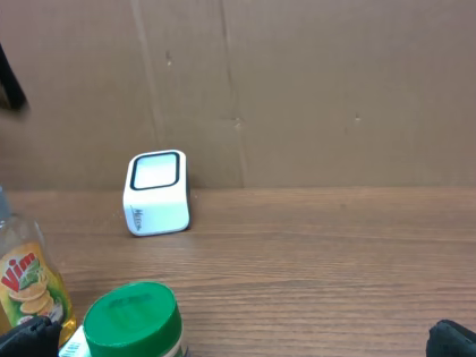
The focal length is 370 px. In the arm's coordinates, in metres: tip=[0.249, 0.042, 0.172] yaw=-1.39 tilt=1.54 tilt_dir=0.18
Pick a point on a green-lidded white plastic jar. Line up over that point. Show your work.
Green-lidded white plastic jar: at (134, 324)
Going straight down, the gripper lands: below the picture
Offset right in the picture ≈ -0.091 m
Offset up in the picture ≈ 0.117 m
Picture right, in the arm's axes = (cos(yaw), sin(yaw)) = (cos(-1.39), sin(-1.39)) = (0.180, -0.984)
Picture up, in the arm's axes = (-sin(yaw), cos(yaw)) = (0.984, 0.180)
Move = offset right × picture right + offset up × picture up = -0.091 × (0.180, -0.984) + 0.117 × (0.984, 0.180) = (0.099, 0.111) m
Target = tip + move = (0.249, 0.042) + (0.099, 0.111) = (0.348, 0.153) m
Distance to move = √(0.099² + 0.111²) = 0.149 m
Lined up already (within 0.02 m)? 0.149 ≥ 0.02, so no
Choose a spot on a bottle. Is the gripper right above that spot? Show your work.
Bottle: at (15, 278)
Going straight down, the gripper lands: below the picture
Offset right in the picture ≈ -0.210 m
Offset up in the picture ≈ 0.175 m
Picture right, in the arm's axes = (cos(yaw), sin(yaw)) = (cos(-1.39), sin(-1.39)) = (0.180, -0.984)
Picture up, in the arm's axes = (-sin(yaw), cos(yaw)) = (0.984, 0.180)
Move = offset right × picture right + offset up × picture up = -0.210 × (0.180, -0.984) + 0.175 × (0.984, 0.180) = (0.134, 0.238) m
Target = tip + move = (0.249, 0.042) + (0.134, 0.238) = (0.383, 0.280) m
Distance to move = √(0.134² + 0.238²) = 0.273 m
Lined up (within 0.02 m)? 0.273 ≥ 0.02, so no
